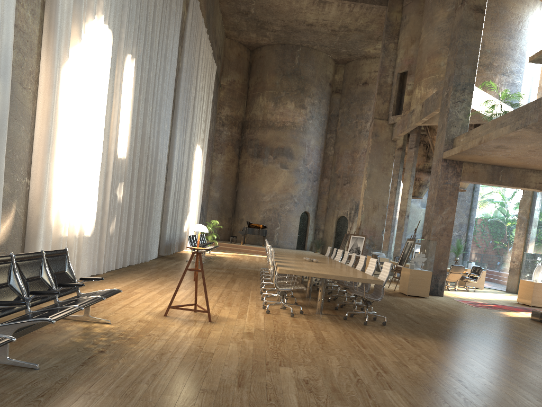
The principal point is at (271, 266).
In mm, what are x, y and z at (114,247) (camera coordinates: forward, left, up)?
(9724, 3270, 391)

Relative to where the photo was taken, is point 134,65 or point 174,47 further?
point 174,47

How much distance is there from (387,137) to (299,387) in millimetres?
17702

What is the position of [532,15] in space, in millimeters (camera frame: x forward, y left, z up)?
(15643, -8802, 8425)

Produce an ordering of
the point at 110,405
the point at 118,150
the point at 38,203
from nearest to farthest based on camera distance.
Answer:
the point at 110,405, the point at 38,203, the point at 118,150

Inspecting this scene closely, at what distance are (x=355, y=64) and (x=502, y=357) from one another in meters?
24.3

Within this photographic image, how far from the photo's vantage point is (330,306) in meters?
8.99

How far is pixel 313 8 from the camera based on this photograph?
2132cm

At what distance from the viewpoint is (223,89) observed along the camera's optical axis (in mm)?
26079

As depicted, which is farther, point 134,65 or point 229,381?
point 134,65

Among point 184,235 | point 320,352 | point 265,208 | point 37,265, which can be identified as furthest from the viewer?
point 265,208

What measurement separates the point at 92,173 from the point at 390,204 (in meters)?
15.6

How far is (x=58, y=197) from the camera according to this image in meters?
6.87

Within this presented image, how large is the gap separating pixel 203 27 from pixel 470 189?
40.9ft

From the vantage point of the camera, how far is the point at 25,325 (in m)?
3.67

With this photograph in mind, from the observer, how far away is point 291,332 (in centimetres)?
621

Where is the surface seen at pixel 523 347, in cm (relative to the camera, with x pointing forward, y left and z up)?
(706, -383, -123)

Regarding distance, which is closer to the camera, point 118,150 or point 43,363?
point 43,363

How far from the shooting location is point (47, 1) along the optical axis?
613 centimetres

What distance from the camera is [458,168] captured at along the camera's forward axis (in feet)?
42.8

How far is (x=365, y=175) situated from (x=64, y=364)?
703 inches

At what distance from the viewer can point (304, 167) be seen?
26561 millimetres

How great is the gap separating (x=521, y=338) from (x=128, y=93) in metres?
8.72
